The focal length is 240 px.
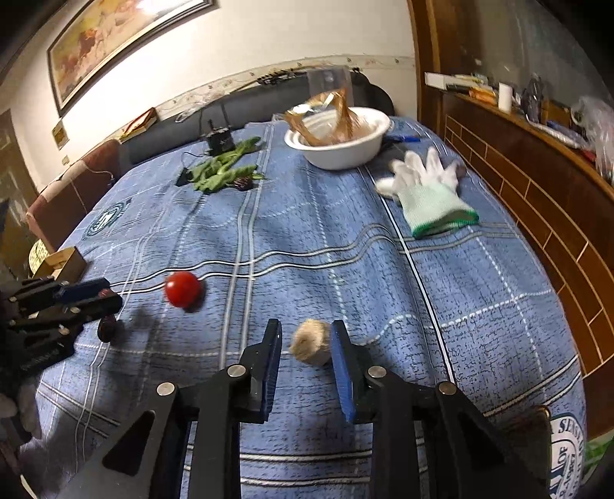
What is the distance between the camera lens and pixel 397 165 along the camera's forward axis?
10.03 inches

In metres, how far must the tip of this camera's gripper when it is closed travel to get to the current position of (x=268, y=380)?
0.052

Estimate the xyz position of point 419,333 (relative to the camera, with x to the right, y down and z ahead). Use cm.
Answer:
(6.6, 3.9, 11.8)

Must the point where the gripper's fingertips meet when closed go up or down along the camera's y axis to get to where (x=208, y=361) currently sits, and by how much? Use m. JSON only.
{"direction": "down", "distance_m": 0.031}

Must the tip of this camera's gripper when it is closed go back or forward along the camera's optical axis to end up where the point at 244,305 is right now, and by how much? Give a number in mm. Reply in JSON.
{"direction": "forward", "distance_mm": 46}

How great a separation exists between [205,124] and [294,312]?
1380mm

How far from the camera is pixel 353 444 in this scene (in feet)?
0.322

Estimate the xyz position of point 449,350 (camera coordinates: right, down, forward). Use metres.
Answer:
(0.094, 0.055, 0.123)

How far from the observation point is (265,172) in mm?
336

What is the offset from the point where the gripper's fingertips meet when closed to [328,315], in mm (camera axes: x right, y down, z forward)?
(17, -2, 31)

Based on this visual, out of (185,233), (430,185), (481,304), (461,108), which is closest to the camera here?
(481,304)

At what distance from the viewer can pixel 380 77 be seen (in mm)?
1021

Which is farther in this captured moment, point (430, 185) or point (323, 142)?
point (323, 142)

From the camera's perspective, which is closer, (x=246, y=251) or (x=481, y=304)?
(x=481, y=304)

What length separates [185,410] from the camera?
0.060m

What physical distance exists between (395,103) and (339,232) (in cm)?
140.8

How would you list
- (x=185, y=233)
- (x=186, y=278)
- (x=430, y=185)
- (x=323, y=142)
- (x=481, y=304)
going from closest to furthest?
(x=481, y=304)
(x=186, y=278)
(x=430, y=185)
(x=185, y=233)
(x=323, y=142)

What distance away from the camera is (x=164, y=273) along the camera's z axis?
214mm

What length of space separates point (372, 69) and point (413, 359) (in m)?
1.540

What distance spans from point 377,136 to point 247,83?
137.9 centimetres

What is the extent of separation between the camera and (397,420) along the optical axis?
53 millimetres

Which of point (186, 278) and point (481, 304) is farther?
point (186, 278)

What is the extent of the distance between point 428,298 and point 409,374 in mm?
71

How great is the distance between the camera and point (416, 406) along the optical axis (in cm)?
6.2

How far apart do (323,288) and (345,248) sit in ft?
0.147

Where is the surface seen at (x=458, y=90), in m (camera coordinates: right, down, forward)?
(0.519, -0.582, 0.491)

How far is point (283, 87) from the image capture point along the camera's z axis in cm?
101.5
